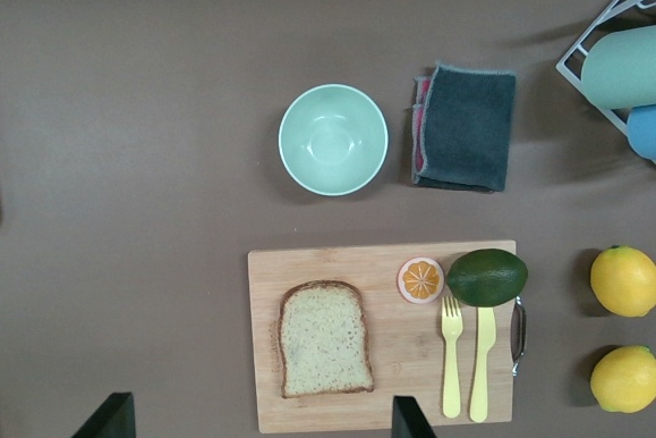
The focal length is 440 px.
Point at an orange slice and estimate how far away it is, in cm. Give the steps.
Pixel: (420, 279)
Opposite edges: (420, 258), (420, 303)
Size in the image = 303 - 258 = 45 px
Real size ≈ 5.6 cm
Depth = focal length × real size / size in the image = 440 × 5.6 / 45 = 54.8 cm
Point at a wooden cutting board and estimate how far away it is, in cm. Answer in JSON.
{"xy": [405, 338], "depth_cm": 55.0}
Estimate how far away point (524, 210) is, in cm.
54.1
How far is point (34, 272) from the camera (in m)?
0.556
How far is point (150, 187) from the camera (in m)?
0.542
